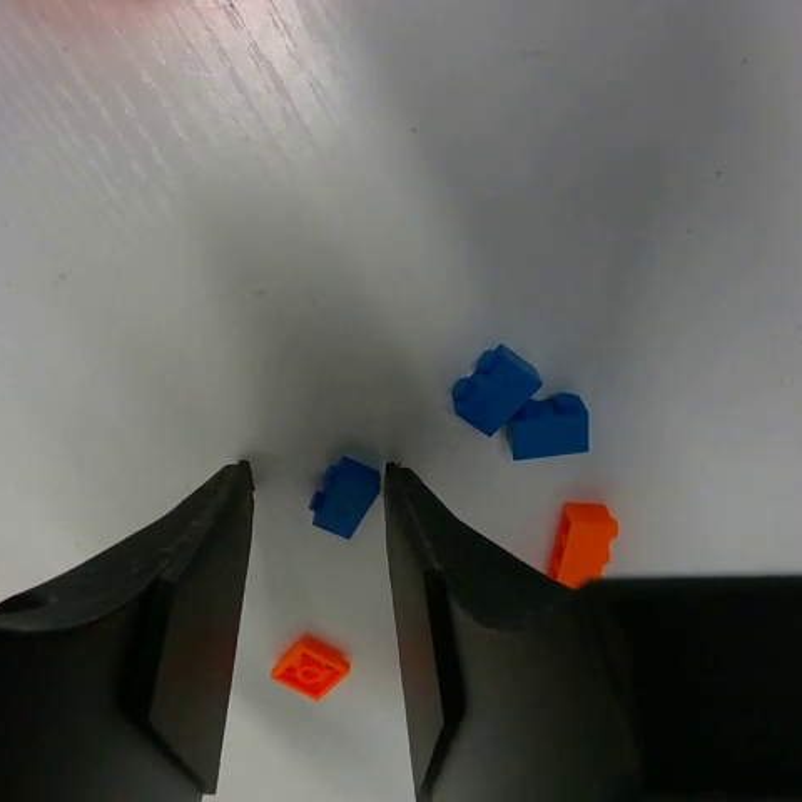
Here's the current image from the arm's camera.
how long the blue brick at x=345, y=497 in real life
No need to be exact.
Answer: 2 cm
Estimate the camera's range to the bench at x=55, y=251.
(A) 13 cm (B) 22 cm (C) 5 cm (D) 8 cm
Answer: A
